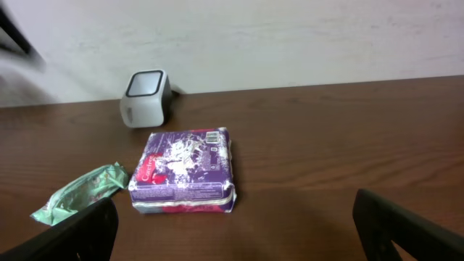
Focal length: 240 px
Input: Measured horizontally, which side edge of the photo is a longer distance from the white barcode scanner: left or right?
A. right
B. left
Output: A.
Input: Which half of the picture (left or right) would you mask so that the white barcode scanner stays visible?
A. left
B. right
Output: B.
